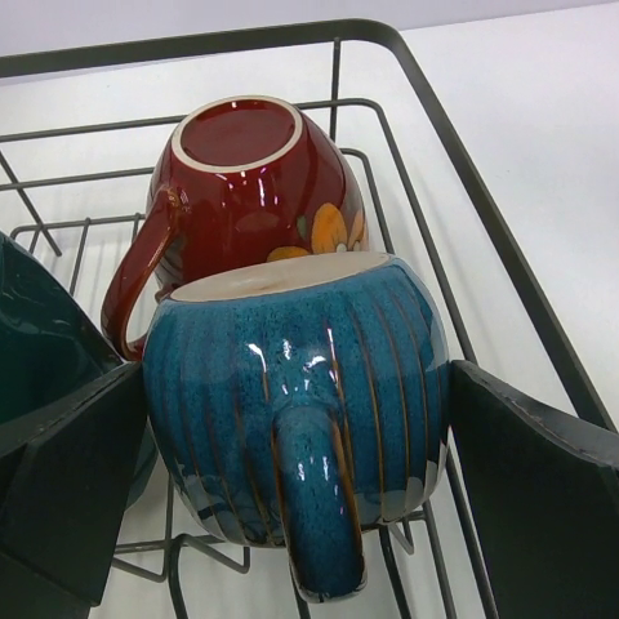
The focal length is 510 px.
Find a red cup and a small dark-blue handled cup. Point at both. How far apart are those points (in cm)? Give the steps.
Red cup: pixel (250, 187), depth ~ 19.7 cm
Small dark-blue handled cup: pixel (295, 374), depth ~ 10.9 cm
Gap across the image ~ 6.4 cm
Depth gap = 19.7 - 10.9 = 8.8 cm
Distance = sqrt(gap across the image**2 + depth gap**2) = sqrt(6.4**2 + 8.8**2) = 10.9 cm
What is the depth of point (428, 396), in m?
0.12
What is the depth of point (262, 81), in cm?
43.8
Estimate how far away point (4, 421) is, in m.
0.13
